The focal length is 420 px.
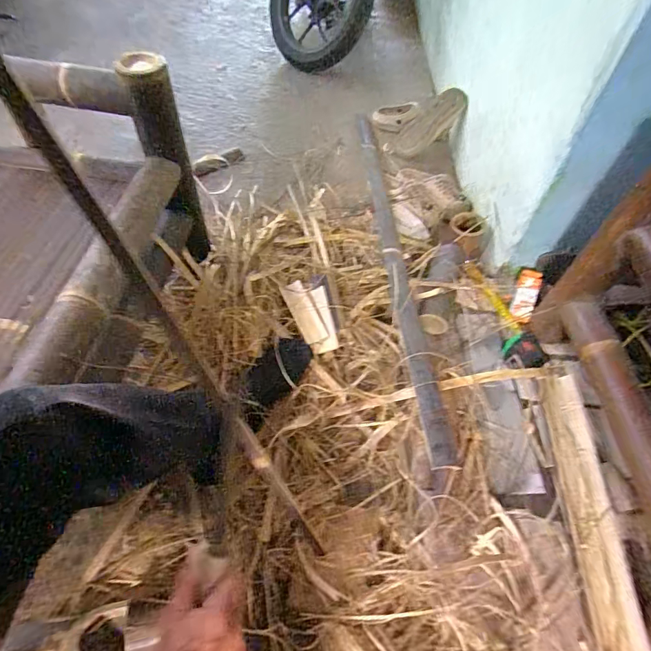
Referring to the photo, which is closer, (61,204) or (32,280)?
(32,280)

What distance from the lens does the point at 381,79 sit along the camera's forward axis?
5.689 ft

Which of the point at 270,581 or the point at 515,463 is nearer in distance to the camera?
the point at 270,581

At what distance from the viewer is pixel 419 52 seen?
1.709 metres

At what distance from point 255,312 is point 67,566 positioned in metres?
0.523

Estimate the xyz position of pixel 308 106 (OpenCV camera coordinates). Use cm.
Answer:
(-6.2, -81.7, 154.3)

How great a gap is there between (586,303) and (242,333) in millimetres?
662

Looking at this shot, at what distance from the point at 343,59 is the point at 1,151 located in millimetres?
1348

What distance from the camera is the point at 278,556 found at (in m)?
0.677

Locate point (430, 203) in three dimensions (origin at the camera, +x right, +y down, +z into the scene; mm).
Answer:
(290, -339, 1165)

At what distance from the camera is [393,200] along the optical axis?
3.826 feet

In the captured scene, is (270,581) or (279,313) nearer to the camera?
(270,581)

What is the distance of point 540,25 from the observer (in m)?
1.292

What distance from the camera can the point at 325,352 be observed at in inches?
33.39

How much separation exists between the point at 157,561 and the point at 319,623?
282 mm

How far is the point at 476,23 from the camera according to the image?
154.9cm

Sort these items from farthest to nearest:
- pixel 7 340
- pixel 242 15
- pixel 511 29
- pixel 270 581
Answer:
1. pixel 242 15
2. pixel 511 29
3. pixel 270 581
4. pixel 7 340

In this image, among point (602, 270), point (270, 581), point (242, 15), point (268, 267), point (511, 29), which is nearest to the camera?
point (270, 581)

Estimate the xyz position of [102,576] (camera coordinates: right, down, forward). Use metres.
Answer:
(-0.359, 0.403, 0.681)

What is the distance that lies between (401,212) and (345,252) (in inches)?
9.32

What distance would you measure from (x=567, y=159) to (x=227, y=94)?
1273 millimetres

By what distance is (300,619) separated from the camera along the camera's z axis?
626 mm

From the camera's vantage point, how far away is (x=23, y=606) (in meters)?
0.645
